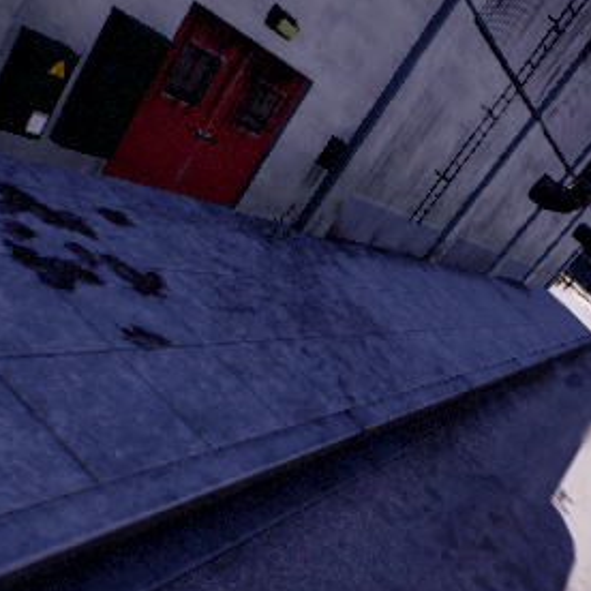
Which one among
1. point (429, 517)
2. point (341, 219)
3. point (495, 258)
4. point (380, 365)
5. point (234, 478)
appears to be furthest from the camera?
point (495, 258)

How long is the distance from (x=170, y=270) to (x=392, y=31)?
6.24m

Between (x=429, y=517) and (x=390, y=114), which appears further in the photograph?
(x=390, y=114)

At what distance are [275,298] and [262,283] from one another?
34 centimetres

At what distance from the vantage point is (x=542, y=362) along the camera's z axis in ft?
66.5

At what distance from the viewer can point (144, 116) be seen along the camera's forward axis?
957 cm

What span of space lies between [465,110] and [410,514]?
1133 cm

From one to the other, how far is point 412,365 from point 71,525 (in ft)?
25.1

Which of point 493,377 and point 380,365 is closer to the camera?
point 380,365

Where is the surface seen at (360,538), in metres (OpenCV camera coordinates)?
(0.62, 2.34, 6.23)

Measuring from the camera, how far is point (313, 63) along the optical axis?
1111 centimetres

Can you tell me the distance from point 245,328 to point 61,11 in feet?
11.6

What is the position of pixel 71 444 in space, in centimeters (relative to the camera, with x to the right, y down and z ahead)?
(-148, 104, 475)

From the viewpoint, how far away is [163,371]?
6.27 m

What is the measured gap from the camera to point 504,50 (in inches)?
611

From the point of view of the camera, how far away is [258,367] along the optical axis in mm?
7494

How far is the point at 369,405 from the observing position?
838 centimetres

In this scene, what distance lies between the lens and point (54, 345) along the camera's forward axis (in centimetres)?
566

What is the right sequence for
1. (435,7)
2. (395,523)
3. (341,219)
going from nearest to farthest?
(395,523) → (435,7) → (341,219)

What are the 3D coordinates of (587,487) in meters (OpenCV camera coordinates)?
(5.72, 3.74, 12.36)

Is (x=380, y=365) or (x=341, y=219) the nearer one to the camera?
(x=380, y=365)

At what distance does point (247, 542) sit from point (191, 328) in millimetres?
2688

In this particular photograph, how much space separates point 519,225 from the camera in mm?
26843
